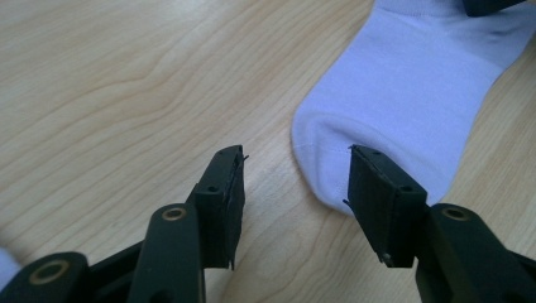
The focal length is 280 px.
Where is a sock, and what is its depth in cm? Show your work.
Pixel: (393, 101)
Edge pixels: (342, 56), (470, 127)
Apparent size = √((470 − 342)² + (127 − 56)²) = 146 px
True size ≈ 8.0 cm
Depth = focal length × true size ÷ apparent size = 280 × 8.0 ÷ 146 = 15.3 cm
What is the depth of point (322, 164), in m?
0.131
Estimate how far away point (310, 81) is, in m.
0.157
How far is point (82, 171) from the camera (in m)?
0.128
